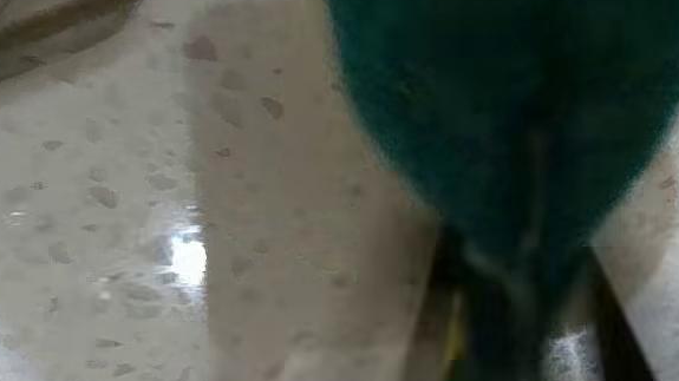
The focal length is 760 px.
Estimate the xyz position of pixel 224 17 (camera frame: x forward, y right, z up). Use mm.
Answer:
(118, -16, 25)

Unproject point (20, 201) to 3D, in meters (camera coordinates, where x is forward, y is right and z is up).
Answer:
(0.125, -0.049, -0.002)

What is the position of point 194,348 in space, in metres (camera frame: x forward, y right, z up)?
(0.133, -0.025, -0.027)

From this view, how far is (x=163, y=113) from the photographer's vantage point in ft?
0.399

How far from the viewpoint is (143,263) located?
0.128 meters

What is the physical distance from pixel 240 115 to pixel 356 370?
0.049 m

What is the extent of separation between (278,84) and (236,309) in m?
0.039

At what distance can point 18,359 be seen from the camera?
0.437 feet

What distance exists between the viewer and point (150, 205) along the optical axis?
4.95 inches

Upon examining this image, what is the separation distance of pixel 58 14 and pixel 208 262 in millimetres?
44

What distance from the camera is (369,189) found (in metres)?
0.125

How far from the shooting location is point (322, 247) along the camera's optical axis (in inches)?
5.03

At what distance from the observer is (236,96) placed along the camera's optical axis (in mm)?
121

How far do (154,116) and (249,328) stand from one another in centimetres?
3.8

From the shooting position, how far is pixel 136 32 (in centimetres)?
11.9

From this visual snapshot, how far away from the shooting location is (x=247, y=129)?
0.402 feet

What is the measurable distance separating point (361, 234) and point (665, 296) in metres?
0.056
